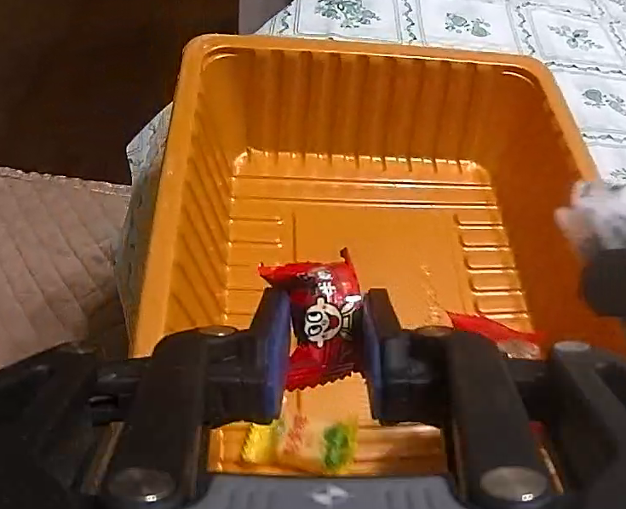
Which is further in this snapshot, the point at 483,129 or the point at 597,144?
the point at 597,144

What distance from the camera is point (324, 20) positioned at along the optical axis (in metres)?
0.478

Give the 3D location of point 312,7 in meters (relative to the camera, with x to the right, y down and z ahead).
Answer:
(-0.001, -0.200, 0.488)

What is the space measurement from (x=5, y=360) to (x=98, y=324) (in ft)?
0.366

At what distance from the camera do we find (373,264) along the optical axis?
1.095 feet

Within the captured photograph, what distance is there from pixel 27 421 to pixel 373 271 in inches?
10.49

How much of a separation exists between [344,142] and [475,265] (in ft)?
0.352

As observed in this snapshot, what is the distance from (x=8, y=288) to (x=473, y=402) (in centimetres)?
69.4

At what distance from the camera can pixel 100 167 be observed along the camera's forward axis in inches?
53.41

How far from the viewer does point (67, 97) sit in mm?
1500

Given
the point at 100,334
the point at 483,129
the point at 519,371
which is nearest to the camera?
the point at 519,371

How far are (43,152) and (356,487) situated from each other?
1475mm

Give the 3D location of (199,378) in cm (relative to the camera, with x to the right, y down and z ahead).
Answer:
(-1.6, 1.8, 9.0)

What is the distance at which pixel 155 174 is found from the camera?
0.390 m

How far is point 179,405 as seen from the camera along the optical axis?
82 mm

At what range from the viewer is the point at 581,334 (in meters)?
0.281

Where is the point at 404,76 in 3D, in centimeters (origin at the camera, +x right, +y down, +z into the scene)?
(5.2, -10.1, 35.0)

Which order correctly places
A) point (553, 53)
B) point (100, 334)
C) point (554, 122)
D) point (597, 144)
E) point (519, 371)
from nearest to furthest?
point (519, 371) → point (554, 122) → point (597, 144) → point (553, 53) → point (100, 334)

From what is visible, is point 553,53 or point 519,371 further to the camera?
point 553,53

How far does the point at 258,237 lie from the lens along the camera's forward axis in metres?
0.337

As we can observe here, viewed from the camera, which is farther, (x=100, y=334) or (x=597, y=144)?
(x=100, y=334)

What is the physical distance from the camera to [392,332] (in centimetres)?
11.6

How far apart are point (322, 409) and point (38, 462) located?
222 mm
